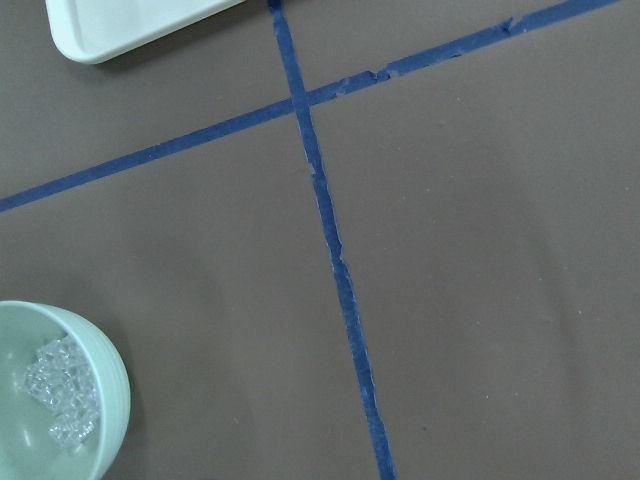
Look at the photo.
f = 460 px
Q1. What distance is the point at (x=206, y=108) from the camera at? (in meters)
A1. 0.318 m

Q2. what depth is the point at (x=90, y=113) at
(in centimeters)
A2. 34.3 cm

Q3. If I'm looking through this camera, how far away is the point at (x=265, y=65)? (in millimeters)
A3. 308 mm

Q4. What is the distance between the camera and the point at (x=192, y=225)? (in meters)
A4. 0.318 m

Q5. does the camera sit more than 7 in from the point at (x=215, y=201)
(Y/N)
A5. Y

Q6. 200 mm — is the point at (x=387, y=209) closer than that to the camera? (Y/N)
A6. N

